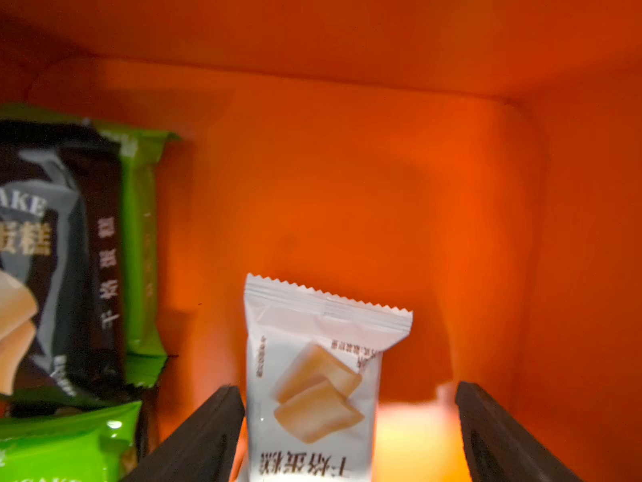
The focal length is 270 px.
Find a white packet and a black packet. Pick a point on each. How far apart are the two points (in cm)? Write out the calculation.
White packet: at (319, 337), depth ≈ 8.4 cm
Black packet: at (35, 174), depth ≈ 6.3 cm
Offset across the image ≈ 7.8 cm
Depth offset = 8.4 - 6.3 = 2.1 cm
Total distance = √(offset across the image² + depth offset²) = √(7.8² + 2.1²) = 8.1 cm
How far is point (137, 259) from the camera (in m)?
0.083
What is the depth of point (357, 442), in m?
0.088
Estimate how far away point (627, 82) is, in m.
0.071
